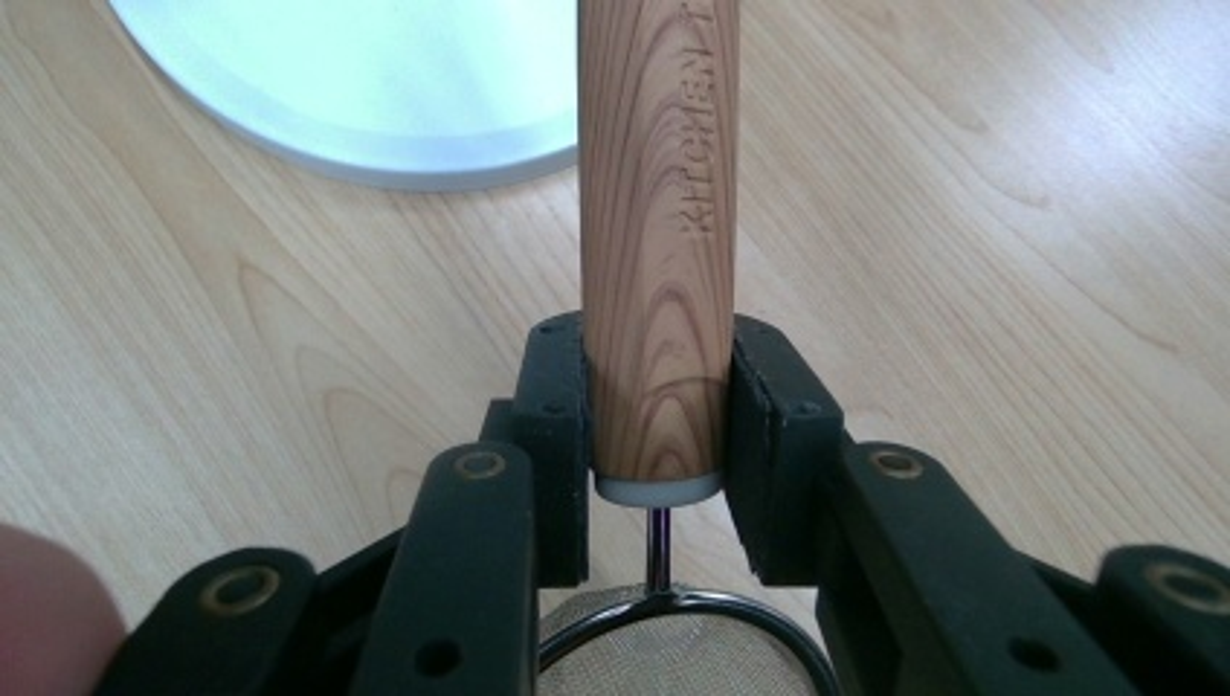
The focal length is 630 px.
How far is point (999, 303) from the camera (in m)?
0.21
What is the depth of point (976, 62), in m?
0.22
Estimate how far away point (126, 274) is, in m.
0.18
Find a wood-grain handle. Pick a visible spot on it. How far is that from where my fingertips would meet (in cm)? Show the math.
Where the fingertips would meet: at (663, 384), depth ≈ 11.2 cm
Wood-grain handle: at (659, 44), depth ≈ 8.2 cm
Forward = object depth − fingertip depth = 8.2 − 11.2 = -3.0 cm
Right of the fingertips ≈ -0.3 cm
Down from the fingertips ≈ -4.6 cm
Total distance = √(forward² + right² + down²) = √((-3.0)² + (-0.3)² + (-4.6)²) = 5.5 cm
